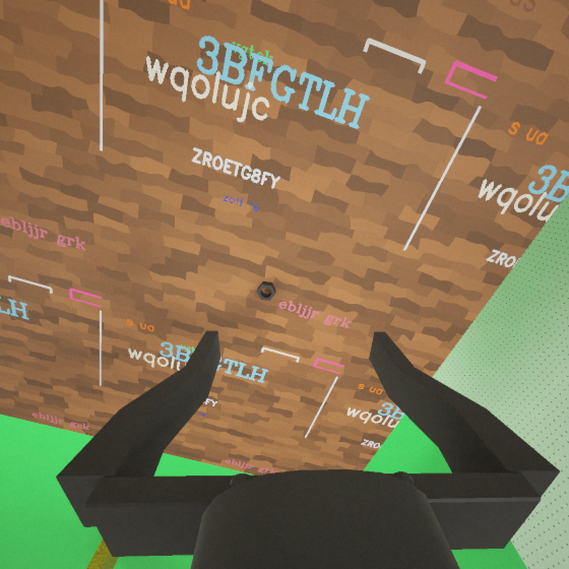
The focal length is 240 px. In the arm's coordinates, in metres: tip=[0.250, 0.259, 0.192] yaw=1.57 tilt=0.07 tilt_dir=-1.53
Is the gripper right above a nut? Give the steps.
Nut: at (262, 294)
Spot straight below the gripper: (296, 266)
Offset right in the image ≈ -0.032 m
Offset up in the image ≈ -0.028 m
Image right, in the arm's axes = (cos(yaw), sin(yaw)) = (cos(1.57), sin(1.57)) = (0.001, 1.000)
Image up, in the arm's axes = (-sin(yaw), cos(yaw)) = (-1.000, 0.001)
Move = offset right · image right + offset up · image up = -0.032 · (0.001, 1.000) + (-0.028) · (-1.000, 0.001) = (0.028, -0.032) m
Target = tip + move = (0.250, 0.259) + (0.028, -0.032) = (0.278, 0.227) m
Distance to move = √(0.028² + (-0.032)²) = 0.043 m
Lined up (within 0.02 m)? 0.043 ≥ 0.02, so no
